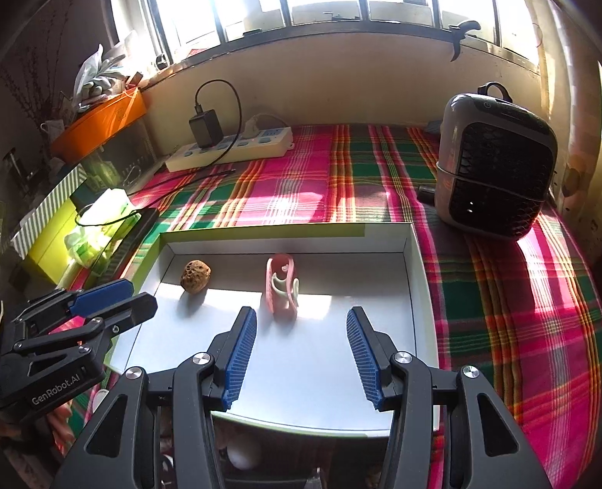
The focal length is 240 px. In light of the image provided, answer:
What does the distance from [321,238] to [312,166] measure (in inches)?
6.56

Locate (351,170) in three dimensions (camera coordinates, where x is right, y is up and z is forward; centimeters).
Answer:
(6.8, 10.0, 30.2)

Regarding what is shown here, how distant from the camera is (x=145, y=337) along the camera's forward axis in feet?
0.567

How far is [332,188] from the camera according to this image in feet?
0.908

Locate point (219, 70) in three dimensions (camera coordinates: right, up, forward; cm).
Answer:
(-16.6, 35.9, 37.0)

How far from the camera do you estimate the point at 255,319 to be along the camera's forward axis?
0.375 feet

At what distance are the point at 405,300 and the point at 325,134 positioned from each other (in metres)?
0.341

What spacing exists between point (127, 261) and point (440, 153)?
37.3cm

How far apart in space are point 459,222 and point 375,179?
0.410ft

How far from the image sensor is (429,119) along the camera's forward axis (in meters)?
0.372

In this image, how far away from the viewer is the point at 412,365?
7.0 cm

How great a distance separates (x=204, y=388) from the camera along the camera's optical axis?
2.50 inches

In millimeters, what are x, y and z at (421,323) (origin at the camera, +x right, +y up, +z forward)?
(79, -51, 134)

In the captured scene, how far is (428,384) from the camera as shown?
0.059 meters

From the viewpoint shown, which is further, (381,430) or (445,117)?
(445,117)

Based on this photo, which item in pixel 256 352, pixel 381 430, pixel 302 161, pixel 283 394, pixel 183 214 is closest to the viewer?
pixel 381 430

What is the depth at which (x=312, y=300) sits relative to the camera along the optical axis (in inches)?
7.00

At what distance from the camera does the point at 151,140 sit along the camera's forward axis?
47.6cm

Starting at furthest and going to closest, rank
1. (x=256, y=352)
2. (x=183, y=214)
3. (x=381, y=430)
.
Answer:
(x=183, y=214) → (x=256, y=352) → (x=381, y=430)

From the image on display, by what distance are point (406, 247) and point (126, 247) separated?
0.335m

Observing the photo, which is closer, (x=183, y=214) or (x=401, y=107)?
(x=183, y=214)

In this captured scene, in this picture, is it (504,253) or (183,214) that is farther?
(183,214)

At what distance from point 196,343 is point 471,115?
0.280 m
